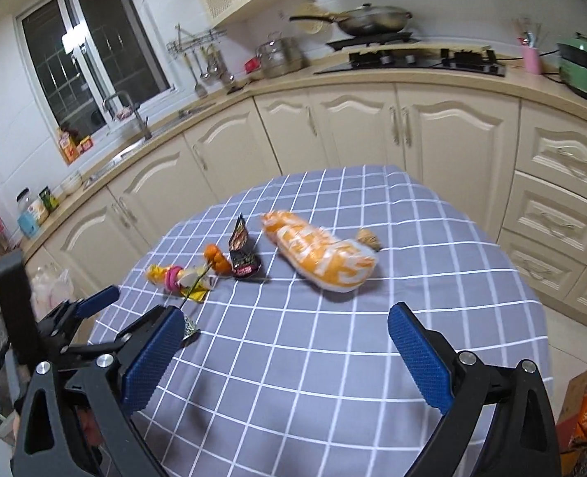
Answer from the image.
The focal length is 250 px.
Relative to the camera, is the point at (253, 191) farther off than the orange bag at (322, 255)? (Y/N)

Y

Give me the range from the camera to the point at (168, 81). (Unit: cm)

136.3

Compare the depth of the point at (372, 217) and the point at (298, 135); which is closer to the camera?

point at (372, 217)

Not the pixel distance, the real one: how far is the point at (298, 135) from the point at (253, 191) in cm?

84.3

how far away is the point at (360, 234) from the camera in this shot
(Unit: cm)

26.0

What is the depth value of the point at (108, 288) in cm?

21.8

